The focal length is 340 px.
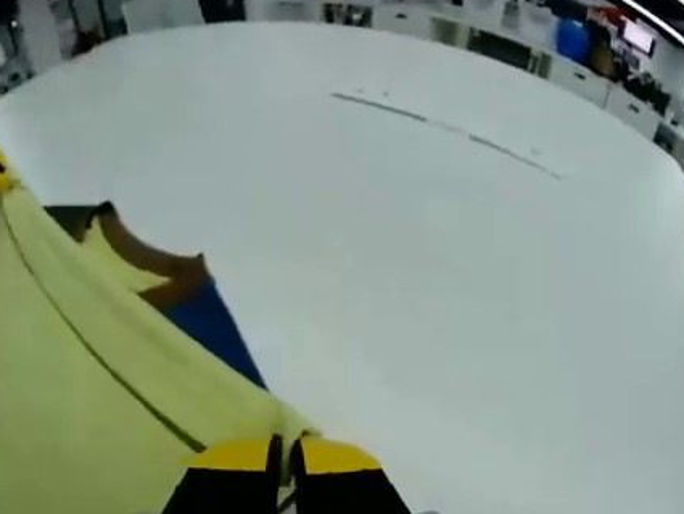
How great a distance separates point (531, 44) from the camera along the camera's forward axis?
1572 mm

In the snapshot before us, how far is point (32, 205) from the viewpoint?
208mm

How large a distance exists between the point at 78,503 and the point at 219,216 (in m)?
0.20

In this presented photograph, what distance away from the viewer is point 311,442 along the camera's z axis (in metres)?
0.10

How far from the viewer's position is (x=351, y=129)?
1.094ft

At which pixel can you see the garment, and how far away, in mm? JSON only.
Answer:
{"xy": [82, 366], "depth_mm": 132}

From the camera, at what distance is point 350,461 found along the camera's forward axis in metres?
0.09

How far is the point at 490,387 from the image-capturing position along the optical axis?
0.509 ft

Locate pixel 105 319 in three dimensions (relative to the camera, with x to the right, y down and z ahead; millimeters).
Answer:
(-125, 32, 148)

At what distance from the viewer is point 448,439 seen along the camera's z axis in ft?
0.45

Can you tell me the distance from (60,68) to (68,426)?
1.62 meters

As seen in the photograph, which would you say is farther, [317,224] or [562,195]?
[562,195]

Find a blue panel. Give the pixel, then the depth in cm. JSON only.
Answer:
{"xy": [208, 331], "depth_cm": 16.1}

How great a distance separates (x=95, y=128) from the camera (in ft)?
1.17

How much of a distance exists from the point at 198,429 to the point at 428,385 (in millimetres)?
108

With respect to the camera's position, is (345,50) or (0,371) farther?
(345,50)

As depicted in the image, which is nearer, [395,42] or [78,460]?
[78,460]

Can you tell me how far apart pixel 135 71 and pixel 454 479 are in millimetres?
838

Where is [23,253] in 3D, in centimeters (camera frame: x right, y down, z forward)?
(-24.1, -0.9, 17.7)
